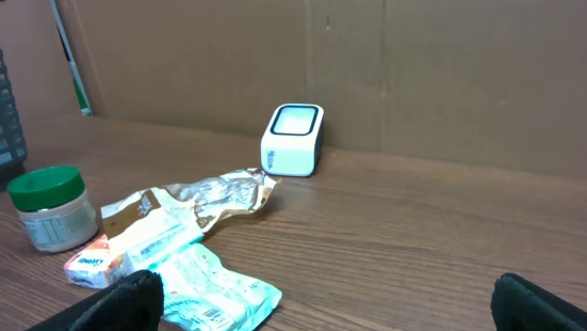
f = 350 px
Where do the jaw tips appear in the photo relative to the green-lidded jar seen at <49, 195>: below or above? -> Below.
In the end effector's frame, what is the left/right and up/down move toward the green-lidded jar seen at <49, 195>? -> Left 12.1 in, down 4.6 in.
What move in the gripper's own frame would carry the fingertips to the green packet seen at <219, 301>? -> Left 3.7 in, down 6.3 in, forward 5.8 in.
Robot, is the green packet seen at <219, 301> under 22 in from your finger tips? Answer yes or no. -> Yes.
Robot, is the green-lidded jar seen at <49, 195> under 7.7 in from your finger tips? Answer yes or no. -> No.
